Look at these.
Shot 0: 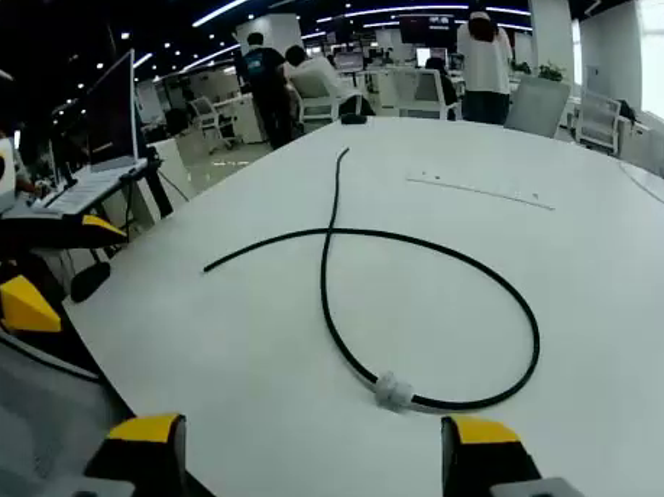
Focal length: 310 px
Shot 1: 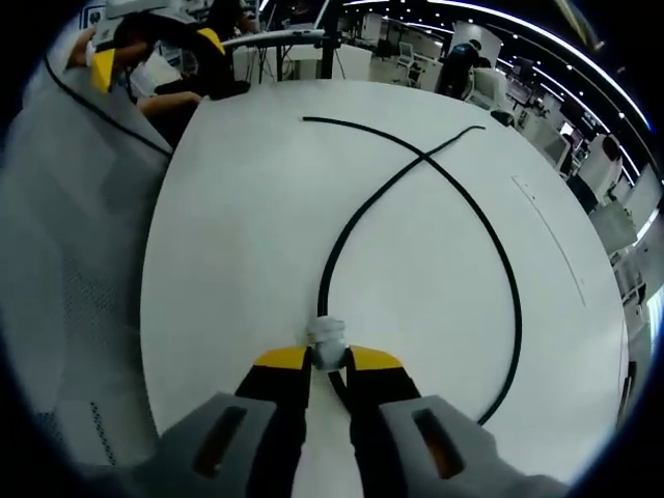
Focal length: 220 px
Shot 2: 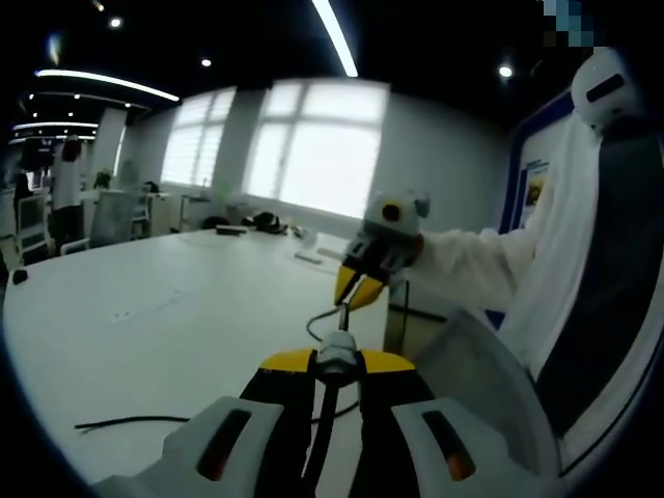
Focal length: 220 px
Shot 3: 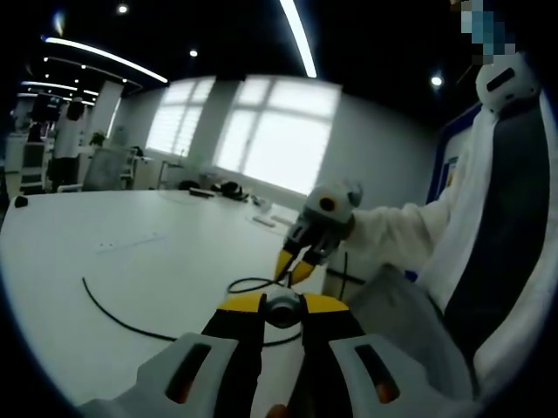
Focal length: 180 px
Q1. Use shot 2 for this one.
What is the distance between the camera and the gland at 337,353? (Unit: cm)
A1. 9.9

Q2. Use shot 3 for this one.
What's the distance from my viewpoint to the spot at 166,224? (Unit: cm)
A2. 68.1

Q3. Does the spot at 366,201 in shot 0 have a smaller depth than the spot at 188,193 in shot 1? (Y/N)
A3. N

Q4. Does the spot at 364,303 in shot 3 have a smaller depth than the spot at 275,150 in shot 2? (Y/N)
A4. Y

